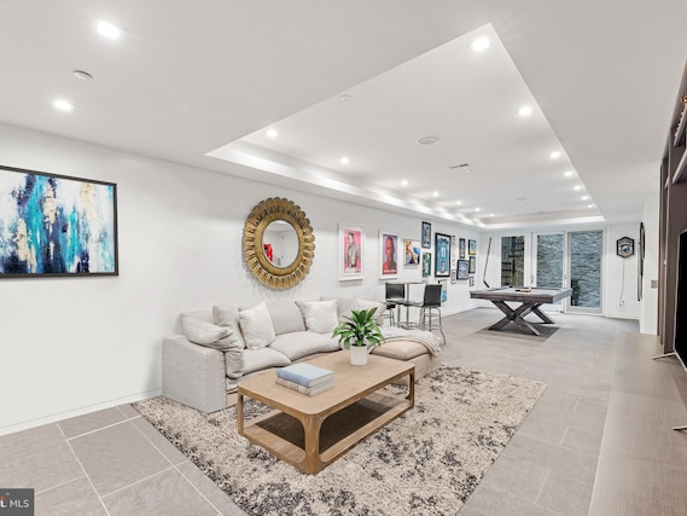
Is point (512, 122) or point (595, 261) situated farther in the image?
point (595, 261)

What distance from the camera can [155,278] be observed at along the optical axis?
11.6 ft

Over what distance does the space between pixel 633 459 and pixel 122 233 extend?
12.6 ft

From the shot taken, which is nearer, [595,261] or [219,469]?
[219,469]

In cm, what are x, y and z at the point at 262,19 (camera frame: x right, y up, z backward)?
(-36, 107, -157)

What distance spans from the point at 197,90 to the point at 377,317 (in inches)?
153

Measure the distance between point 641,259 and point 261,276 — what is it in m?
7.30

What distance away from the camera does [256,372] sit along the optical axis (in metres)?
3.37

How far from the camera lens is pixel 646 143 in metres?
3.14

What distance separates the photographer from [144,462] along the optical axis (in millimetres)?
2313

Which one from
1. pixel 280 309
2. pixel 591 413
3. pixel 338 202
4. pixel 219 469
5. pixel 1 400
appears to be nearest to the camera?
pixel 219 469

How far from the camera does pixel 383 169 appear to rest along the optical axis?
5013 mm

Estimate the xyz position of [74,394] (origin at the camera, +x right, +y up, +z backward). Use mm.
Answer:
(-2335, -1183, -2993)

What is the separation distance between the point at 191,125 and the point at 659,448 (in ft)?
10.6

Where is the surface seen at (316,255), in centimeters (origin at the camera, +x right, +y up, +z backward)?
(-41, 4, -529)

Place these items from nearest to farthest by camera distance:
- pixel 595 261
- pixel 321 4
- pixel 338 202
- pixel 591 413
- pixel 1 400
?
pixel 321 4 → pixel 1 400 → pixel 591 413 → pixel 338 202 → pixel 595 261

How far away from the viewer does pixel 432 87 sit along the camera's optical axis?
2.69m

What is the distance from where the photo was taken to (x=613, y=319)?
28.7 feet

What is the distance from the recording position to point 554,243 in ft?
33.1

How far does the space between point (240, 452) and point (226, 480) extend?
0.99ft

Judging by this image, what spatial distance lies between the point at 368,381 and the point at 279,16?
7.93ft

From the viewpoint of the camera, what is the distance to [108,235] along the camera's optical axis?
3.19 m

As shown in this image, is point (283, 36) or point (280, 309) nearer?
point (283, 36)
